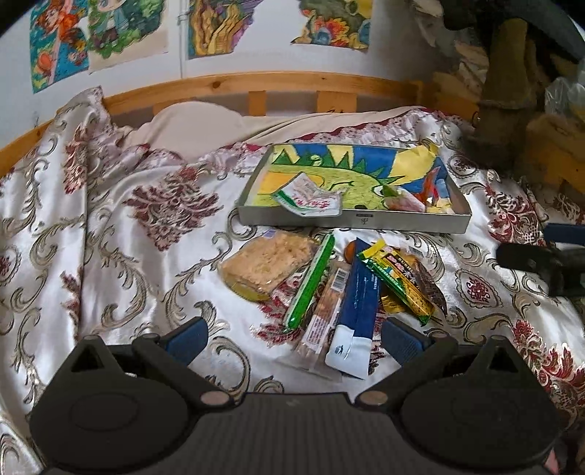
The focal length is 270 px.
The bedspread near x=146, y=255 lies at roughly 0.312 m from the camera.
Going straight from the tray near x=402, y=221 to the bedspread near x=146, y=255 covers 0.347 m.
The picture puts the headboard rail near x=255, y=83 at a depth of 0.595 m.
